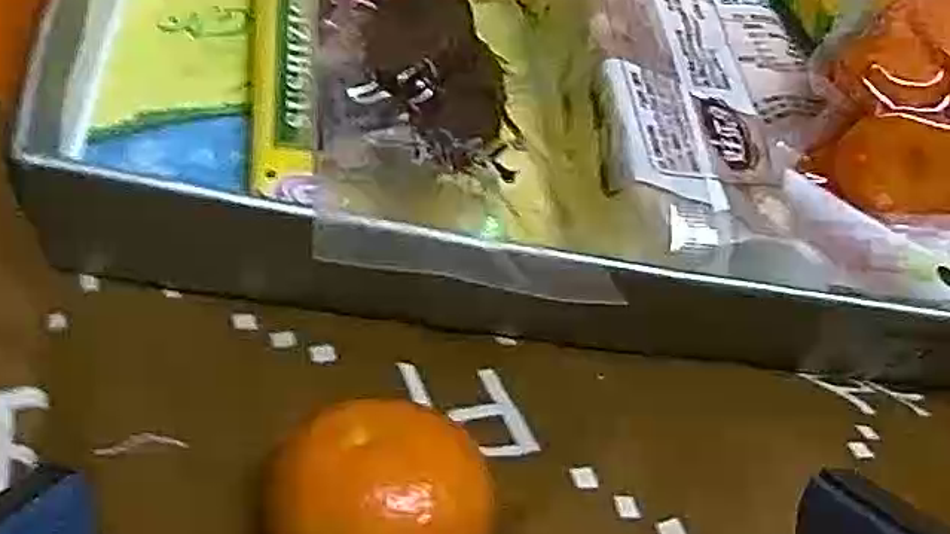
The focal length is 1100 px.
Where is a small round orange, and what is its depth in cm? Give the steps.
Position in the image: (378, 506)
Opposite edges: (260, 507), (495, 507)
Size in pixels = 495 - 260 = 235 px
Actual size: about 3.4 cm
Depth = focal length * actual size / size in pixels = 1100 * 3.4 / 235 = 15.9 cm
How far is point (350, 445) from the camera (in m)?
0.15
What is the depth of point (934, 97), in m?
0.23
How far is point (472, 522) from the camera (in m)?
0.15
